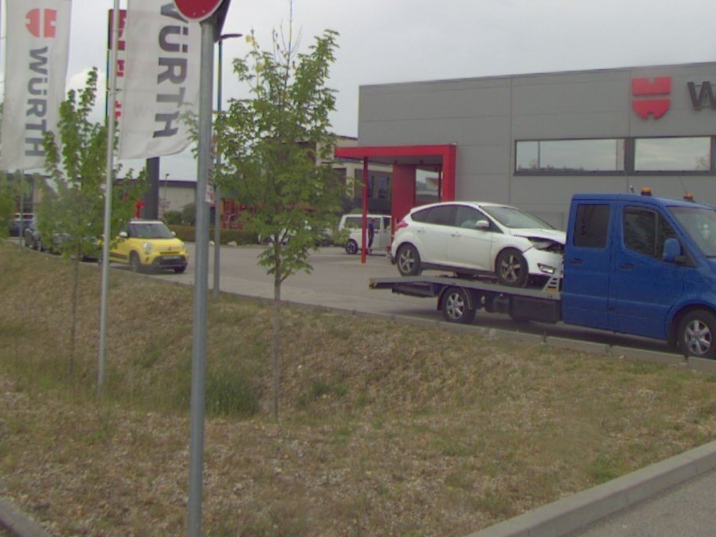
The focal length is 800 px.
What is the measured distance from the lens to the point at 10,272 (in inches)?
1214

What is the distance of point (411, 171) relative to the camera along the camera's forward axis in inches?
1370

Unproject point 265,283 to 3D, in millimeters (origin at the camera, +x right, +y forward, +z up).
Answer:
(-2523, 21823, -387)

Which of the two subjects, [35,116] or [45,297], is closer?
[35,116]

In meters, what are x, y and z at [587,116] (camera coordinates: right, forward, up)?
(7.66, 26.63, 4.88)

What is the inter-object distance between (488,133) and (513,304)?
1602 centimetres

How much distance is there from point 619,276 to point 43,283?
19.8m

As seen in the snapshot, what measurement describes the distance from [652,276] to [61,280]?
19.4 metres

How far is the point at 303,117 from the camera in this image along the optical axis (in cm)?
962

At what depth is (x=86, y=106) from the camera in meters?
15.3

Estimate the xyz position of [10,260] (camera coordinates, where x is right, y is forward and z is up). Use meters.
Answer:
(-14.56, 33.02, 0.34)

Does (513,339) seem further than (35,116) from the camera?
No

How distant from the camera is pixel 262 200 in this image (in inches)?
393

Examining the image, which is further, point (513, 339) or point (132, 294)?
point (132, 294)

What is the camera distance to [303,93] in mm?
9749

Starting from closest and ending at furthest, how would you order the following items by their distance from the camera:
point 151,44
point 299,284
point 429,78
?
point 151,44 < point 299,284 < point 429,78

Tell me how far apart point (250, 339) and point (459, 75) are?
16.9 meters

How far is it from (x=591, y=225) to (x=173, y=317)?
940 cm

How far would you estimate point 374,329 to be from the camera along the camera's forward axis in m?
13.5

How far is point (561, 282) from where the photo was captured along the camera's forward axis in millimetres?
12579

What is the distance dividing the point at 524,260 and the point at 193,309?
7.77 m

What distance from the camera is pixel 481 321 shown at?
1453cm

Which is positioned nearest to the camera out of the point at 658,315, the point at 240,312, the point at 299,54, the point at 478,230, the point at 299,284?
the point at 299,54
